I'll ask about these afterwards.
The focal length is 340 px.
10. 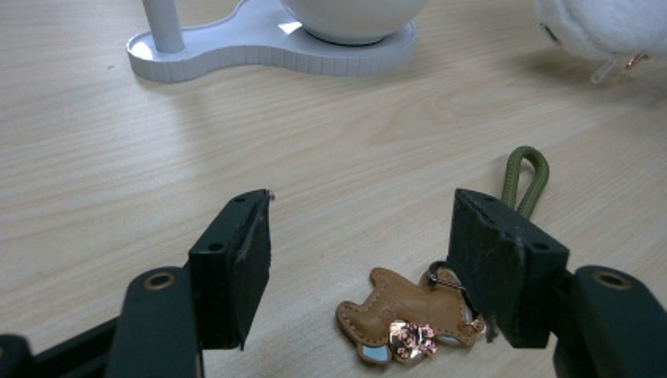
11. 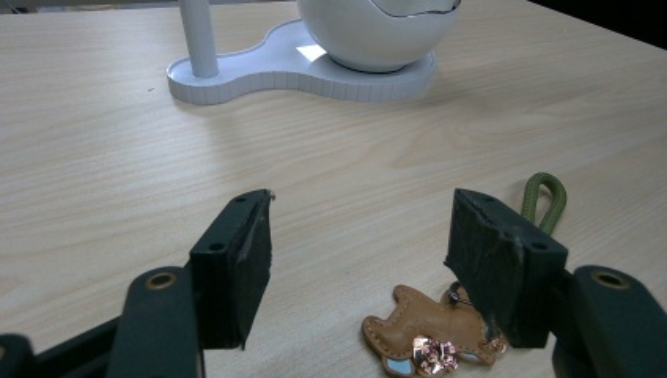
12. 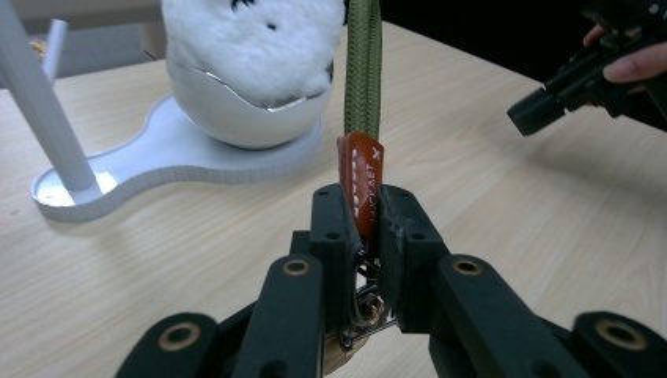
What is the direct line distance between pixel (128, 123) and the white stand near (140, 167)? About 9.5 cm, straight-line.
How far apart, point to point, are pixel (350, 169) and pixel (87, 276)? About 19.1 cm apart.
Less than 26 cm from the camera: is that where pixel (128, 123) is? no
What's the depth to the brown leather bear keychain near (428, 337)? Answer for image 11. 13.5 cm.
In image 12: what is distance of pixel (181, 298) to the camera Approximately 20.3 cm.
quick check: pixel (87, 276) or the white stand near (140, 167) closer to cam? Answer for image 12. Pixel (87, 276), it seems.
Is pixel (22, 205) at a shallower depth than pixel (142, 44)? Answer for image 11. yes
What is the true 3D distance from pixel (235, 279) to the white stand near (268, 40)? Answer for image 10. Roughly 24.2 cm in a straight line.
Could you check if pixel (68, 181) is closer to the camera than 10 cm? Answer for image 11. no
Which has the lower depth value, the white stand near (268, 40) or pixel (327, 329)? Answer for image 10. Pixel (327, 329) is closer to the camera.
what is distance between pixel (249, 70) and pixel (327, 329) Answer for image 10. They're about 20.5 cm apart.
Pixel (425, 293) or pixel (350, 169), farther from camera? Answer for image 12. Looks like pixel (350, 169).
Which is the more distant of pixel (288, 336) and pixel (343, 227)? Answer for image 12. The farther one is pixel (343, 227).
